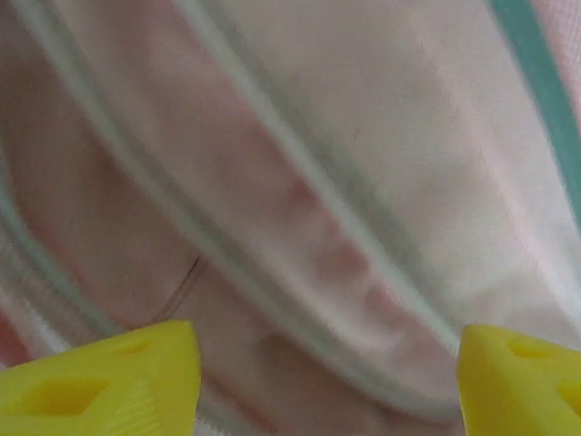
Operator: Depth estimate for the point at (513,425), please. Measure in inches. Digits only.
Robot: 2.7
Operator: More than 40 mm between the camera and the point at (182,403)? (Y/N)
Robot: Y
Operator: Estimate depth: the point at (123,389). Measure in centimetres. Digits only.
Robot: 7.0
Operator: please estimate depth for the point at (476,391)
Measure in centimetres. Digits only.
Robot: 8.4
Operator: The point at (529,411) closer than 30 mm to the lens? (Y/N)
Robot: N
